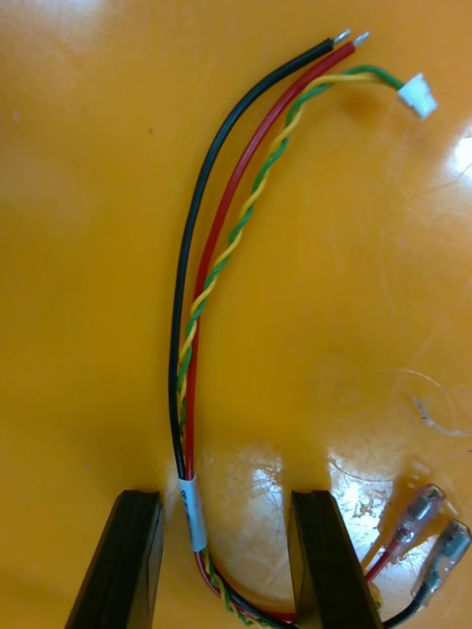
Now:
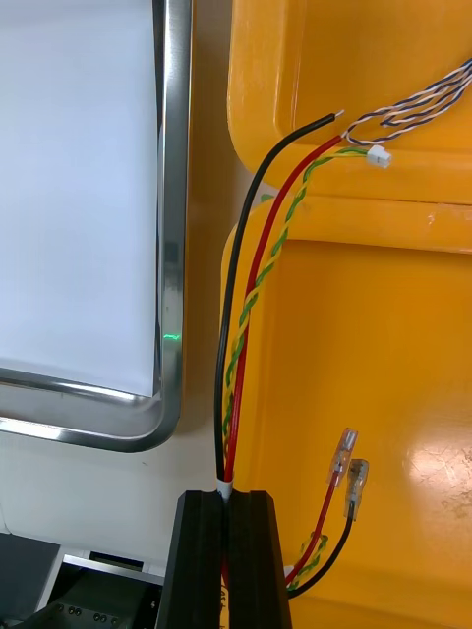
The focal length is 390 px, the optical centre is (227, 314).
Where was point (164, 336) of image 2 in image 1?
out of view
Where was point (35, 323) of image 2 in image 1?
out of view
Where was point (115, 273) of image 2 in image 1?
out of view
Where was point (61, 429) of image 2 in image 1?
out of view
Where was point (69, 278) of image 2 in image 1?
out of view
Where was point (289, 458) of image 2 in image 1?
out of view
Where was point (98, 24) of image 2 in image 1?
out of view
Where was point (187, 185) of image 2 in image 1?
out of view
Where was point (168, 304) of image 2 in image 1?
out of view
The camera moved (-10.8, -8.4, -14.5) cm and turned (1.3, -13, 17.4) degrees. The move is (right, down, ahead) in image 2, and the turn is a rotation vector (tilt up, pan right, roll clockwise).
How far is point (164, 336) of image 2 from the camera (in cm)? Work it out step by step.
In image 1: out of view, so can't triangulate
Depth by eye ≈ 19.7 cm
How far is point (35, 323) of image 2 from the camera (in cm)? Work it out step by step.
In image 1: out of view, so can't triangulate
Depth by eye ≈ 24.0 cm
